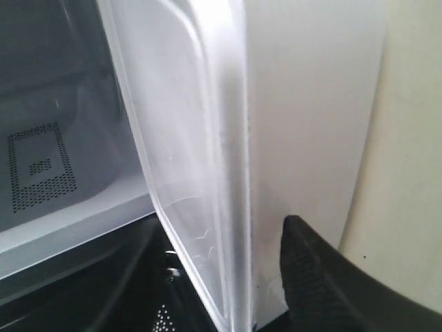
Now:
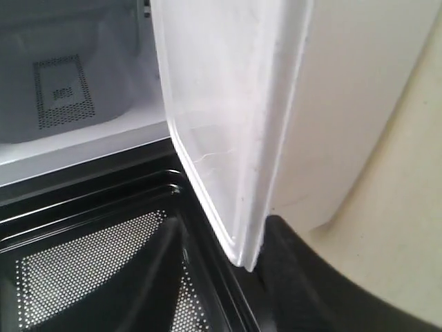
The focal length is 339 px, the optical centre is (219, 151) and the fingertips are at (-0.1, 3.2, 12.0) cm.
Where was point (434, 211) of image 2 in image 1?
out of view
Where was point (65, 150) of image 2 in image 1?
[44, 239]
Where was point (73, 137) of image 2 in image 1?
[53, 221]
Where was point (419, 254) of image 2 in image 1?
out of view
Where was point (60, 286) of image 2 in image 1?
out of view
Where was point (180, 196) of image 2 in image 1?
[181, 282]
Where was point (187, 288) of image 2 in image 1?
out of view
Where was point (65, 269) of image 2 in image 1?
out of view
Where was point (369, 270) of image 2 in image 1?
out of view
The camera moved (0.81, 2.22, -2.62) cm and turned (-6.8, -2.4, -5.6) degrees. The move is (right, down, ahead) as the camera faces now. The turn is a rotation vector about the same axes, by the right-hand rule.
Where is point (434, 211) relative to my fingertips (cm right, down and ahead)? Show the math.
Same point in image 1: out of view, so can't triangulate
Estimated depth ≈ 13.4 cm
Right of the camera = (x - centre x) × depth / focal length = (434 - 219) × 13.4 / 339 = 8.5 cm
Down from the camera = (y - centre y) × depth / focal length = (211 - 151) × 13.4 / 339 = 2.4 cm
From the fingertips = (right, down, depth) - fingertips = (8.5, 2.4, 13.4) - (-0.1, 3.2, 12.0) = (8.6, -0.8, 1.4) cm
Would closing now pinch that exact spot? no
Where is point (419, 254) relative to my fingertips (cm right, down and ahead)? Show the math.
Same point in image 1: out of view, so can't triangulate
Estimated depth ≈ 14.7 cm
Right of the camera ≈ 8.5 cm
Down from the camera ≈ 4.4 cm
From the fingertips = (right, down, depth) - fingertips = (8.5, 4.4, 14.7) - (-0.1, 3.2, 12.0) = (8.6, 1.2, 2.7) cm
Would closing now pinch that exact spot? no
